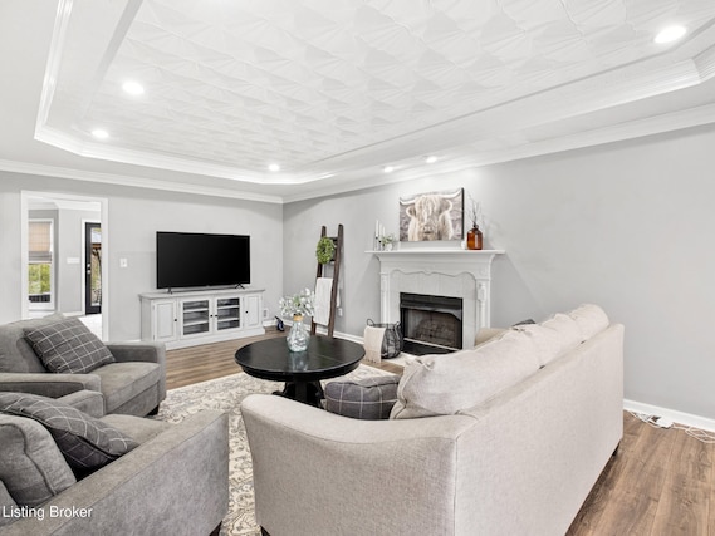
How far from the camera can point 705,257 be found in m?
2.87

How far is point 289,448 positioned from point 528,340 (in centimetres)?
104

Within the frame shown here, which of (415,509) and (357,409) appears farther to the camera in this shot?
(357,409)

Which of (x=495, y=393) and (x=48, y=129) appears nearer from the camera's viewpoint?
(x=495, y=393)

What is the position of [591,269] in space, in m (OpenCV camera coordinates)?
(2.07, 0.01, 3.43)

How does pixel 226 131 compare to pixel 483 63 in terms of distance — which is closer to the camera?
pixel 483 63

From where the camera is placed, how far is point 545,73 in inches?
101

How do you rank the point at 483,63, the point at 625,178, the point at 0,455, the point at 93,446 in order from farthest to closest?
the point at 625,178
the point at 483,63
the point at 93,446
the point at 0,455

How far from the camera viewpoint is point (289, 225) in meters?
6.83

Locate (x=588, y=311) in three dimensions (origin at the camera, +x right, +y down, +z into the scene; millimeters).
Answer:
(1446, 275, 2419)

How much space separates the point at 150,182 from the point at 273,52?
3869 mm

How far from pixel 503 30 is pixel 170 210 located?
16.4 feet

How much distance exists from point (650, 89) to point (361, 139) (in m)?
2.36

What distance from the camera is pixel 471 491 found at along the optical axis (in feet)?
3.47

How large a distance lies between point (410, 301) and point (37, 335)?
12.1ft

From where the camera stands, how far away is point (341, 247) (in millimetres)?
5842

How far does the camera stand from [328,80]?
2.65 metres

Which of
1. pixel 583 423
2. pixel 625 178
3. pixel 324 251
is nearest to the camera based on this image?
pixel 583 423

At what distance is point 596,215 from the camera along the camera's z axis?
3.39 m

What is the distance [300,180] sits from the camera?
561 centimetres

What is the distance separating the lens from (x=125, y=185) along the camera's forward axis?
5.17 m

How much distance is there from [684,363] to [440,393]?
115 inches

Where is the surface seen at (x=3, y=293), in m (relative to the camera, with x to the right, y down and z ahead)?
(-4.00, 0.28, 4.31)
